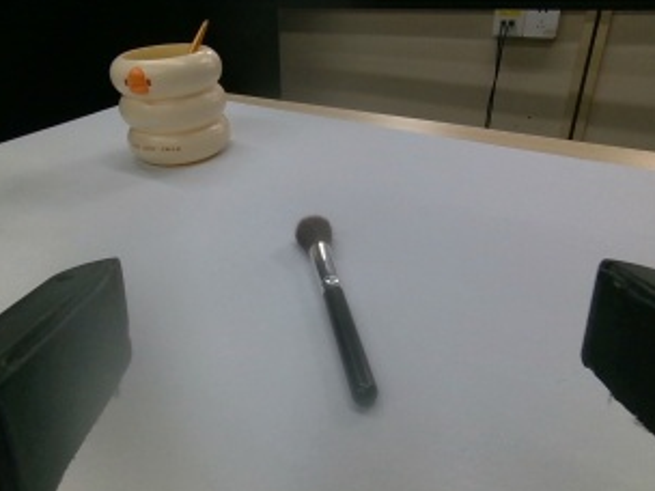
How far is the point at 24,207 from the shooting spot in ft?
1.287

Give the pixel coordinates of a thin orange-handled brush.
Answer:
[197,35]

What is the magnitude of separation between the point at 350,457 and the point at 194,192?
0.278 meters

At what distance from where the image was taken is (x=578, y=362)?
0.724 feet

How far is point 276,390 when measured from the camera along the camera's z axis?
0.710ft

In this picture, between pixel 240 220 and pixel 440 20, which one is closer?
pixel 240 220

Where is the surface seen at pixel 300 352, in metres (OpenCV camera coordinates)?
(-0.014, 0.054, 0.237)

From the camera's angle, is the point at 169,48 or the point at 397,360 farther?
the point at 169,48

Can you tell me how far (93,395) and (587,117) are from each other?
1595 mm

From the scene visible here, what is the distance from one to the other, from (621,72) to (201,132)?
1.315 meters

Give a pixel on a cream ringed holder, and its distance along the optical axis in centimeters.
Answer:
(173,104), 41.7 centimeters

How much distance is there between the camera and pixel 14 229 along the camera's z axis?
359 millimetres

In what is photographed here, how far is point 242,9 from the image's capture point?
50.33 inches

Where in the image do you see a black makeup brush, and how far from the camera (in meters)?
[337, 304], 0.249 meters

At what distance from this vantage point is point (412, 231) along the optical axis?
12.89 inches

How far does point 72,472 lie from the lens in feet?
0.608

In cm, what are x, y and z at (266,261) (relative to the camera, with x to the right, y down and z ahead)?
(-4.0, 1.1, 30.6)

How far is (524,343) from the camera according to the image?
9.17 inches

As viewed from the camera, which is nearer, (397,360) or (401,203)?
(397,360)

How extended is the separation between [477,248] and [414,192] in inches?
3.49
